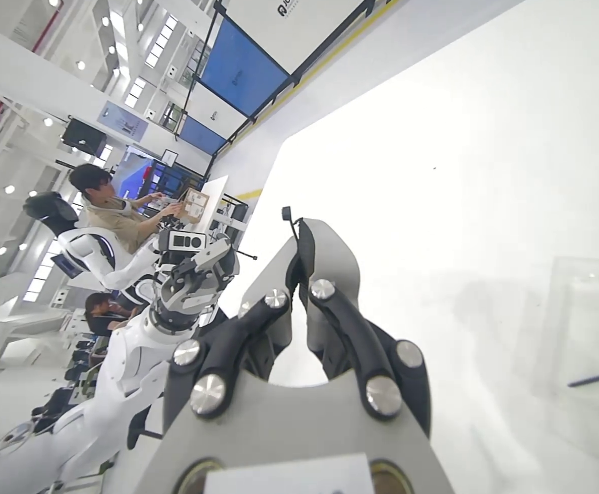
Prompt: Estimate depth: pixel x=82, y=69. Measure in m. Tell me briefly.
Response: Roughly 4.10 m.

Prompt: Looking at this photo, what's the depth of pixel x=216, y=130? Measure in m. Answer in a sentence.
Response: The depth is 4.38 m.

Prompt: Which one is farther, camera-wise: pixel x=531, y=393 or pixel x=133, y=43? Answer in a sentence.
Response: Pixel x=133, y=43 is farther.

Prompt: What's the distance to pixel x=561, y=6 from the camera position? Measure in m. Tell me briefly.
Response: Looks like 0.21 m.

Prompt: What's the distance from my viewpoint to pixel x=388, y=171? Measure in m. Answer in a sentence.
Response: That's 0.34 m.

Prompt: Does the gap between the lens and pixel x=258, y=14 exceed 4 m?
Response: No

